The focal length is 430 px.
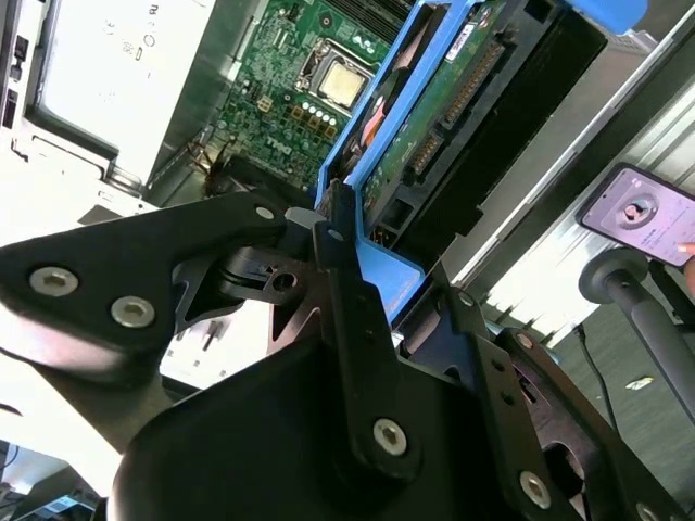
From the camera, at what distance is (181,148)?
1.190 feet

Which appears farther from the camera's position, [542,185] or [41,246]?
[542,185]

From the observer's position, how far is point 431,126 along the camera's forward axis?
0.125 m

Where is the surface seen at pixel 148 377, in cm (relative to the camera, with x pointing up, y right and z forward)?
(-2.0, -3.3, 7.0)

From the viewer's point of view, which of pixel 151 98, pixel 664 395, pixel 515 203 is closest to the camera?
pixel 151 98

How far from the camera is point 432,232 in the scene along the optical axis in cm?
14.0

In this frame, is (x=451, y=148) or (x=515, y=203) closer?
(x=451, y=148)

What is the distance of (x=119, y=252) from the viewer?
0.258 feet

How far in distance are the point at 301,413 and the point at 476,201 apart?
0.300 feet

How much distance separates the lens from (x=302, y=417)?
7.1cm

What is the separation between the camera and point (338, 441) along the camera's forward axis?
0.218 feet

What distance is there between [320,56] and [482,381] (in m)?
0.361

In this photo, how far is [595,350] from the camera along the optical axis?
5.584ft

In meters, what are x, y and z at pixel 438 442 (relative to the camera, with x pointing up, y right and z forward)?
(-0.034, 0.017, 0.078)

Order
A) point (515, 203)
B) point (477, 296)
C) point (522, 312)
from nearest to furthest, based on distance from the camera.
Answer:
point (515, 203), point (477, 296), point (522, 312)

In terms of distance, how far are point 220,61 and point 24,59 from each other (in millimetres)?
136

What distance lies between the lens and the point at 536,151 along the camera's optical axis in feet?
1.093

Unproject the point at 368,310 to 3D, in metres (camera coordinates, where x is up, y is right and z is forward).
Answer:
(-0.012, 0.005, 0.093)

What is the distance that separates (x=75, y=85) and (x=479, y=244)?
29.3 centimetres

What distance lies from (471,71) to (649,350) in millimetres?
488

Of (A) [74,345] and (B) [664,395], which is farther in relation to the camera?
(B) [664,395]

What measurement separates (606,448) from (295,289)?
79 millimetres

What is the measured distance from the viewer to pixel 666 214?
0.474 meters
